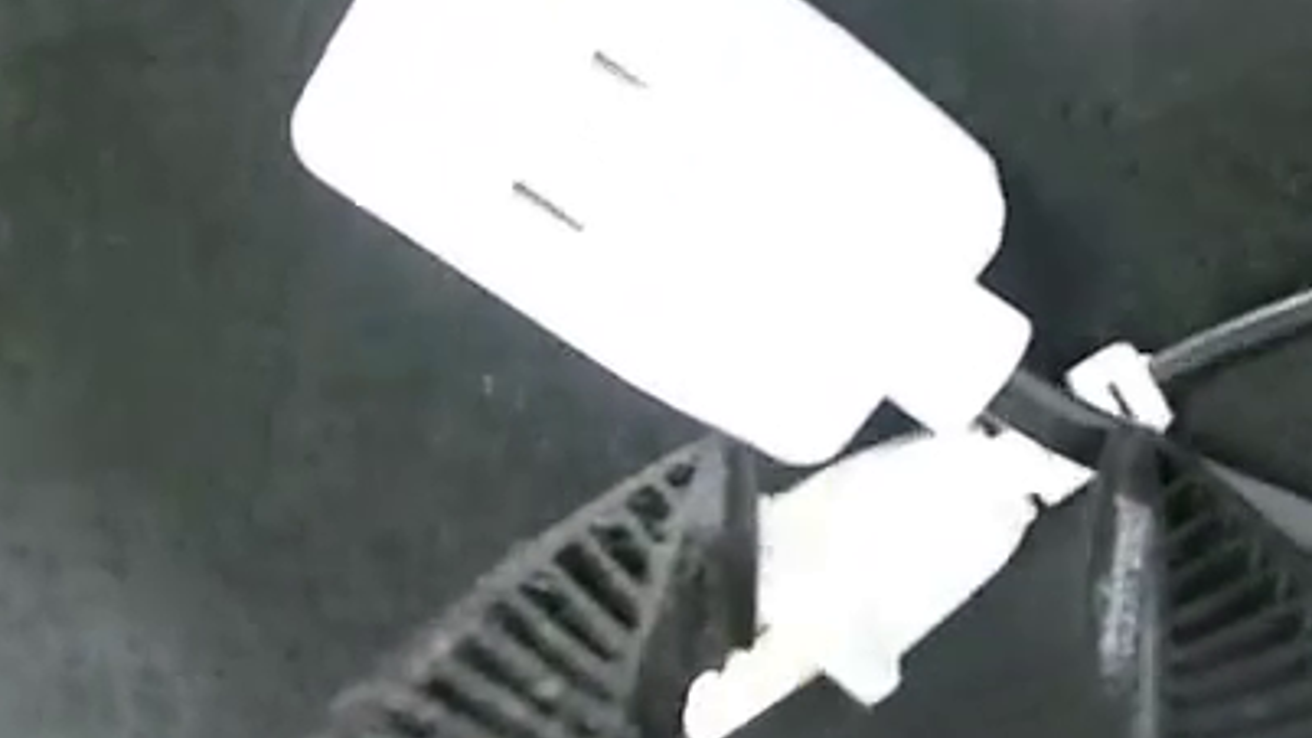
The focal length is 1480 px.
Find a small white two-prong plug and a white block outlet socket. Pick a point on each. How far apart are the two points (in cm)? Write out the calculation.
Small white two-prong plug: pixel (850, 573), depth ~ 12.8 cm
White block outlet socket: pixel (654, 197), depth ~ 11.3 cm
Gap across the image ~ 3.5 cm
Depth gap = 12.8 - 11.3 = 1.5 cm
Total distance = sqrt(gap across the image**2 + depth gap**2) = sqrt(3.5**2 + 1.5**2) = 3.8 cm
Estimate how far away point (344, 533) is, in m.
0.146
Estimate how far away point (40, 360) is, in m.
0.145
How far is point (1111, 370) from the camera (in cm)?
12.6
